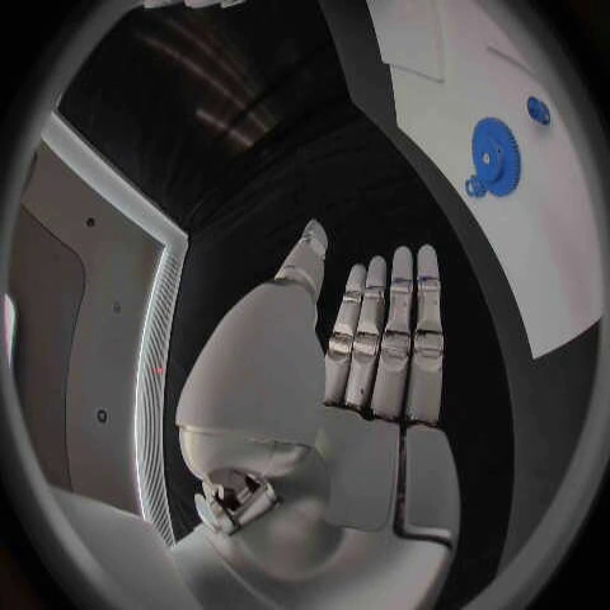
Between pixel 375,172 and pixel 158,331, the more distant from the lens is pixel 158,331.
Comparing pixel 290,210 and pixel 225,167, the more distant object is pixel 225,167.
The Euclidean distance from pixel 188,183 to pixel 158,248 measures 0.59 m.
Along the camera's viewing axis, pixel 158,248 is 1.30 m out.
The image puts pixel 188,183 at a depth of 1.23 m.
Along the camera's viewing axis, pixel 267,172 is 1.25 m out.
